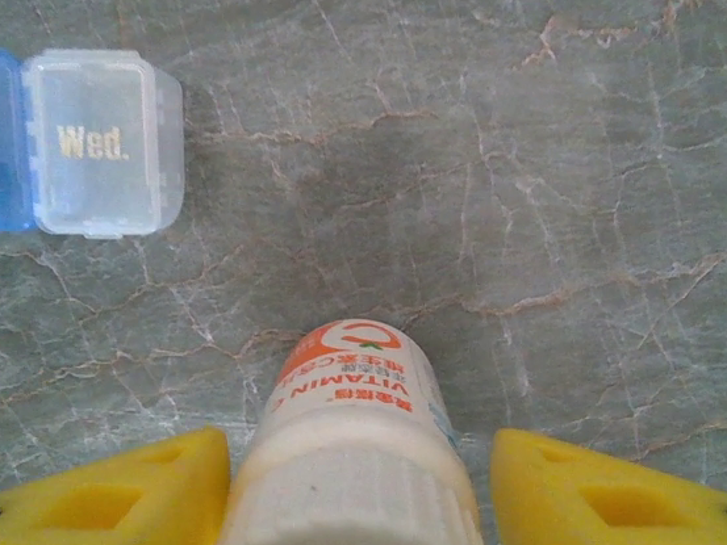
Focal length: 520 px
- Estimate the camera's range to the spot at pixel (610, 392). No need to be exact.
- It's about 15 centimeters away.
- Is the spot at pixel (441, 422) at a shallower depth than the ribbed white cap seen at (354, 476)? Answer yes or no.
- No.
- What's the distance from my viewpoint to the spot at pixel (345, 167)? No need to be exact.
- It's roughly 13 centimeters from the lens.
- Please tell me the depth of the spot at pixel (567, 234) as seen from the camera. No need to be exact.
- The depth is 14 centimeters.
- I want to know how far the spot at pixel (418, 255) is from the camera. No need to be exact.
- It's roughly 14 centimeters from the lens.
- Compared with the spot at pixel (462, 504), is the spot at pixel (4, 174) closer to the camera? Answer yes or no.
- No.
